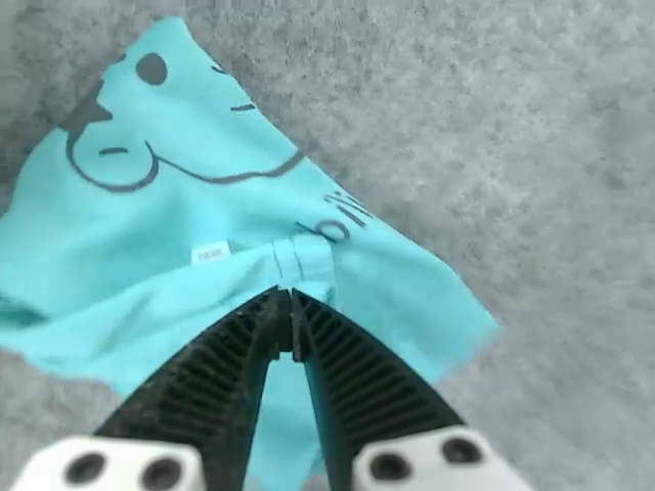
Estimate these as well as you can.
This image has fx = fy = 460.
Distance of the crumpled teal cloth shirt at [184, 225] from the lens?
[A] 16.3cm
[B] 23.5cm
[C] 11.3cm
[A] 16.3cm
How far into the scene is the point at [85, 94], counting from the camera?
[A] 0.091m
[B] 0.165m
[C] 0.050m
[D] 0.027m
[B] 0.165m
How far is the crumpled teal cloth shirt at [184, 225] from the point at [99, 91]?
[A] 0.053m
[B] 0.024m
[A] 0.053m
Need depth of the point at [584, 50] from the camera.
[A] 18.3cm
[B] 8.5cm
[A] 18.3cm
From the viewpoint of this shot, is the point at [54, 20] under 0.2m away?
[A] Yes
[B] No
[A] Yes
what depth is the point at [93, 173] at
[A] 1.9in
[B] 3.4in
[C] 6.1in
[C] 6.1in
